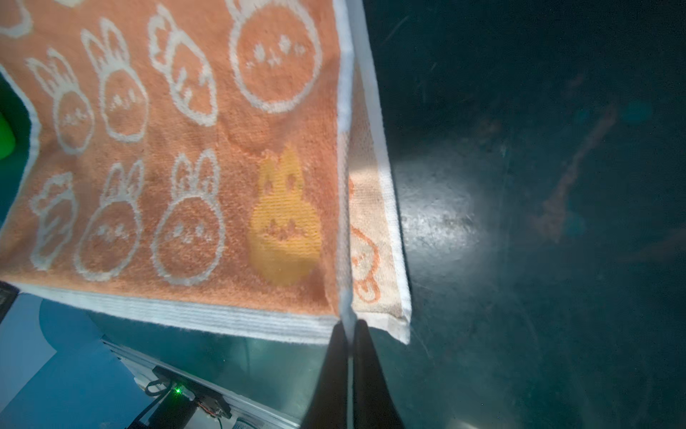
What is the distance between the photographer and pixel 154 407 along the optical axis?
0.447 m

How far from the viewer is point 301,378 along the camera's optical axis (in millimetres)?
278

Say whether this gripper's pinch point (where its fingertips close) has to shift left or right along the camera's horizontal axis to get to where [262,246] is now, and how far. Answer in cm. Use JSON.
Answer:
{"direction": "left", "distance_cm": 3.7}

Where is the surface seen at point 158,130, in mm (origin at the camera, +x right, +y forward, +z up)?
(-109, 140, 39)

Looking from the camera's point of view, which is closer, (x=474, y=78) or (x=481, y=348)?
(x=474, y=78)

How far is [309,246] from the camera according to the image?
0.338 feet

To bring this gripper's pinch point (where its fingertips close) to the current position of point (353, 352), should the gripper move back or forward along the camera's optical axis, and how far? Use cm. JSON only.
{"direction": "back", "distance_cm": 1.8}

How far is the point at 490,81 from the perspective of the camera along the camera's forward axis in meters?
0.094

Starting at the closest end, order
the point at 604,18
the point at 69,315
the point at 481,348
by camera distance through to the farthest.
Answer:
the point at 604,18, the point at 481,348, the point at 69,315

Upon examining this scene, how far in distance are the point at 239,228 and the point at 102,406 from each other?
2.940ft

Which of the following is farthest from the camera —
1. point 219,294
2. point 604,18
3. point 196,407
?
point 196,407

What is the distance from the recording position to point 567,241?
111mm

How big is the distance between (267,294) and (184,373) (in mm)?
508

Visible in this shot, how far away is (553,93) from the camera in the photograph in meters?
0.089

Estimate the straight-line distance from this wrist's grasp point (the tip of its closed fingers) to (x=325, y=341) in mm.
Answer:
7

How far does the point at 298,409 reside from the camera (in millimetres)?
328

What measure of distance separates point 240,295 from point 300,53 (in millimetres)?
102

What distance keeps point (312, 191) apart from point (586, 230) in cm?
12.2

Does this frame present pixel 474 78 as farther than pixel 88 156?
No

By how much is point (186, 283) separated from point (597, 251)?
192 millimetres

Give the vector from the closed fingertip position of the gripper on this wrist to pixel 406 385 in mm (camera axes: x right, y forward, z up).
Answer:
(55, 116, -101)

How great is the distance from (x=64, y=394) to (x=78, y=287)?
0.748 meters

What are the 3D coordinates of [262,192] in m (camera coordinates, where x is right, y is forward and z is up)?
(-0.039, 0.113, 0.004)

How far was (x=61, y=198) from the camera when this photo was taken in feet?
0.543

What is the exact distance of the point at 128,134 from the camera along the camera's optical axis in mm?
149

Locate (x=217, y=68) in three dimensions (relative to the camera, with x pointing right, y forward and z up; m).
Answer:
(-0.064, 0.120, 0.062)

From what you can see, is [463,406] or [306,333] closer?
[306,333]
